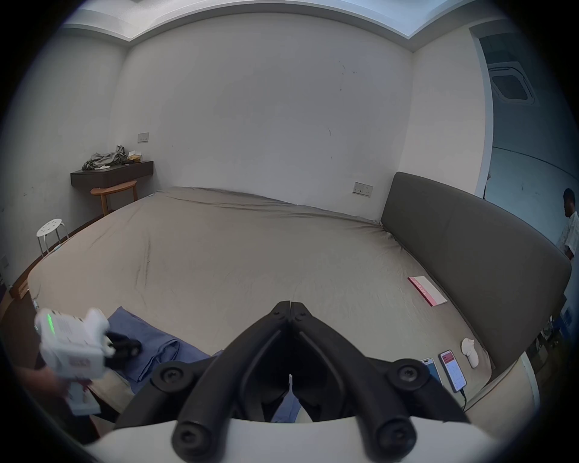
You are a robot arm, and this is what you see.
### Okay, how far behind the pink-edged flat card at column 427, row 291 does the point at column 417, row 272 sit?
0.16 metres.

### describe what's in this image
A wide-angle view from a gripper camera over a bed with a beige-grey sheet, with dark blue folded fabric on the left, a grey padded headboard on the right, and a phone and a few small items near it.

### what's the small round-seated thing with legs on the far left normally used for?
Sitting on

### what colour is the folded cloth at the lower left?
Dark blue

